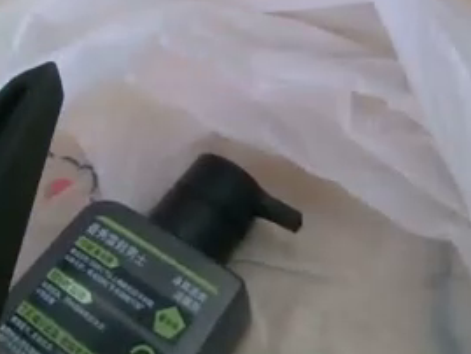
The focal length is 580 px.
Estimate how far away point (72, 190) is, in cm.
20.0
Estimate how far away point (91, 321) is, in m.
0.164
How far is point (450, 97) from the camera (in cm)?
15.6
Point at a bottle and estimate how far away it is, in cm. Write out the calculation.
Location: (128, 311)
Edge pixels: (58, 237), (237, 344)
Apparent span = sqrt((237 - 58)^2 + (344 - 237)^2) = 209 px
Real span: about 6.5 cm
Distance = focal length * real span / apparent span = 580 * 6.5 / 209 = 18.0 cm
